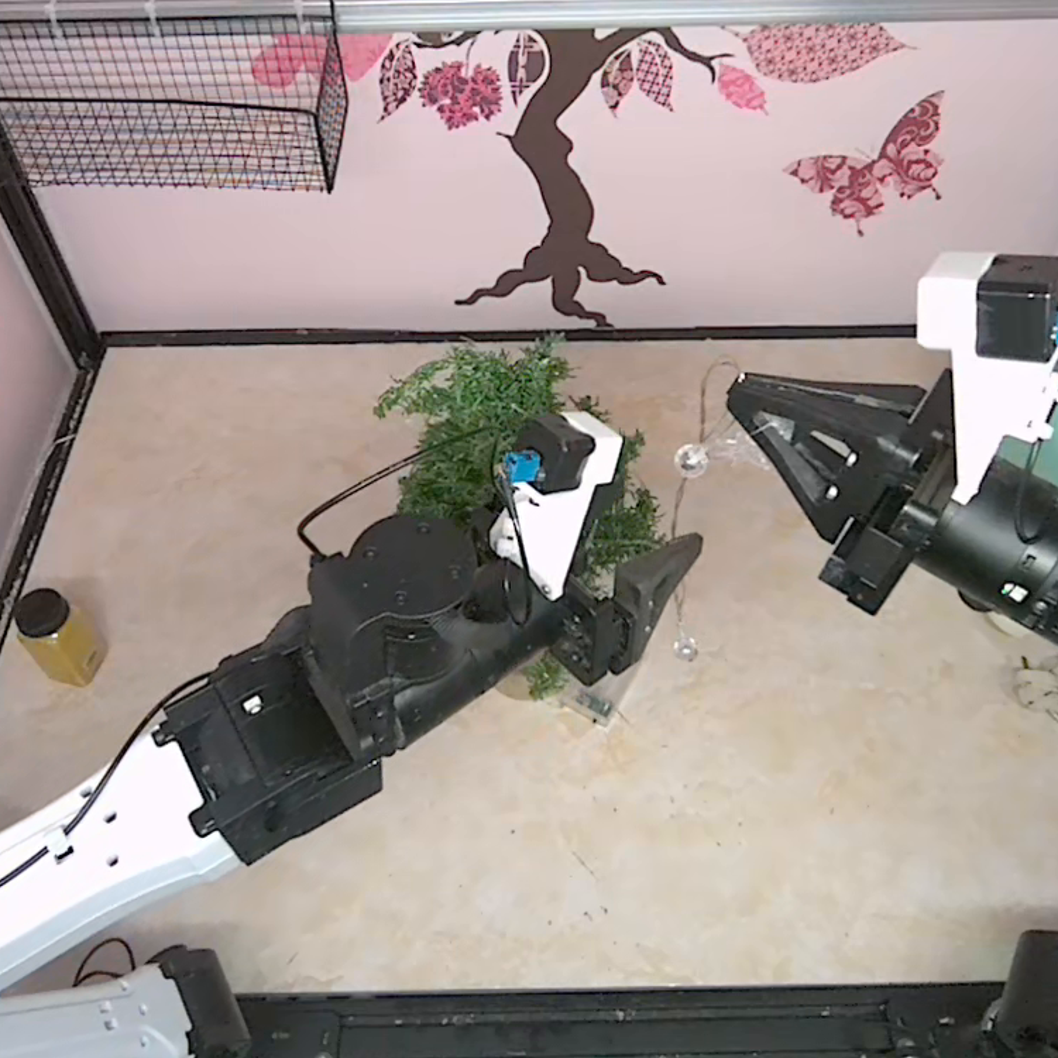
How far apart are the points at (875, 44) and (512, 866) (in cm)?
84.6
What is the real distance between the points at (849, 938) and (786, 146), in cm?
76.7
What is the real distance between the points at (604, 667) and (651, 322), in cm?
76.0
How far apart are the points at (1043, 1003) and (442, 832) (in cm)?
45.4
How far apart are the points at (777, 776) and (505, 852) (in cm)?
24.5
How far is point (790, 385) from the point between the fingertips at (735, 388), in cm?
2.6
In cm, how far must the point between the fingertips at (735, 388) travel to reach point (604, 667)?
17.6
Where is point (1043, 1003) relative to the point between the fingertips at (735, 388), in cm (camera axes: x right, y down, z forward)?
23.5, 38.6, 19.0
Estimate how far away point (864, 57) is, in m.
1.029
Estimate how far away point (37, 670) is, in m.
0.935
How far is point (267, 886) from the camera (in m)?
0.837
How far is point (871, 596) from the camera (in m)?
0.416
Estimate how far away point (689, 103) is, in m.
1.067
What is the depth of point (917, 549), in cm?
39.3
